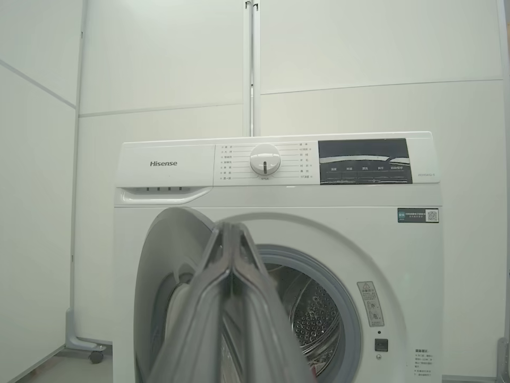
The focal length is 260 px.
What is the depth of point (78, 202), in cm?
114.8
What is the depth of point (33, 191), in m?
0.974
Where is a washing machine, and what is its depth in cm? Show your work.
Pixel: (331, 196)
Endpoints: (113, 257), (442, 257)
Span in the image = 442 − 113 = 329 px
True span ≈ 56.8 cm
Distance from the camera = focal length × true span / span in the image = 260 × 56.8 / 329 = 44.9 cm
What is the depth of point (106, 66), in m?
1.090
